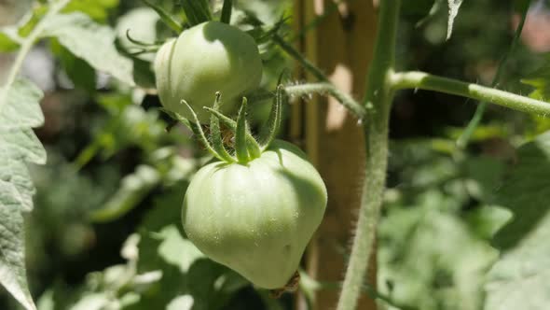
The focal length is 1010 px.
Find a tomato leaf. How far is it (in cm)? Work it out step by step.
Location: (90, 44)
Edge pixels: (51, 17), (133, 81)
Size in the image = sqrt((133 - 51)**2 + (81 - 17)**2) = 104 px
True size ~ 5.4 cm
Distance = focal length * true size / size in the image = 1010 * 5.4 / 104 = 52.4 cm
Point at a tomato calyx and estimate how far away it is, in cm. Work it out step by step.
Location: (237, 128)
Edge pixels: (174, 118), (280, 126)
Size in the image = sqrt((280 - 174)**2 + (126 - 118)**2) = 106 px
True size ~ 4.1 cm
Distance = focal length * true size / size in the image = 1010 * 4.1 / 106 = 39.1 cm
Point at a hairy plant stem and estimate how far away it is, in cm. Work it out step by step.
Location: (331, 91)
Edge pixels: (285, 86), (365, 109)
Size in the image = sqrt((365 - 285)**2 + (109 - 86)**2) = 83 px
True size ~ 3.6 cm
Distance = focal length * true size / size in the image = 1010 * 3.6 / 83 = 43.8 cm
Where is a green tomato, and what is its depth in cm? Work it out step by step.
Location: (256, 213)
Edge pixels: (193, 243), (323, 183)
Size in the image = sqrt((323 - 193)**2 + (243 - 183)**2) = 143 px
True size ~ 5.4 cm
Distance = focal length * true size / size in the image = 1010 * 5.4 / 143 = 38.1 cm
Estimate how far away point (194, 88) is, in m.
0.405
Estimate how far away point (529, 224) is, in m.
0.405
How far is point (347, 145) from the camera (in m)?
0.529
